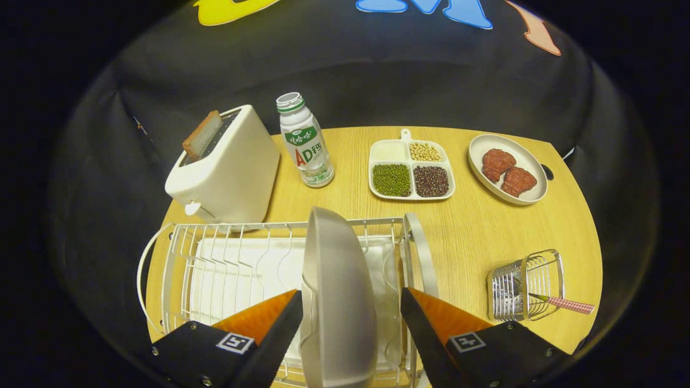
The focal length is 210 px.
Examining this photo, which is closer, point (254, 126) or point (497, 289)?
point (497, 289)

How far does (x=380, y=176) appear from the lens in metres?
0.37

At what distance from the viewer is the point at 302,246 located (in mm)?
302

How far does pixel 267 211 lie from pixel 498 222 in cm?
42.4

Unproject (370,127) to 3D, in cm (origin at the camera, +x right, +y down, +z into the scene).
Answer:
(6.2, -19.1, 49.1)

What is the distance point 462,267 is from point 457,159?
26.5cm

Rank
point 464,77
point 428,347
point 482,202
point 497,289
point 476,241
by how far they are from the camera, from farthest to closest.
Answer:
point 464,77
point 482,202
point 476,241
point 497,289
point 428,347

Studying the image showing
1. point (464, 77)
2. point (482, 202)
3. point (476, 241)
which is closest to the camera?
point (476, 241)

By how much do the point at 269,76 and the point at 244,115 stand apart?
218mm

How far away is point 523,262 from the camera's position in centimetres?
15.8

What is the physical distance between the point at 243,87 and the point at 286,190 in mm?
357

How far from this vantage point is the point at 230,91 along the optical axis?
431mm

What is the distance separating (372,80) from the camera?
43.8cm

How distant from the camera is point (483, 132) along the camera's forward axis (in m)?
0.46

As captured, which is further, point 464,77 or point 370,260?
point 464,77

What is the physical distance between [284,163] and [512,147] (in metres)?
0.54

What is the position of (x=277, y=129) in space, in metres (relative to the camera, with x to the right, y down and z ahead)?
(-0.201, -0.222, 0.566)

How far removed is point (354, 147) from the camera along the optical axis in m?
0.45

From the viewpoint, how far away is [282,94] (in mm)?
466

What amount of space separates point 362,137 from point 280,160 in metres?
0.20

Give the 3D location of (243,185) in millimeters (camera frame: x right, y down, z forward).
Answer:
(-152, -17, 286)

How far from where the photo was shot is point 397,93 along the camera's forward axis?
46.6 centimetres

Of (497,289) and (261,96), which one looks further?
(261,96)
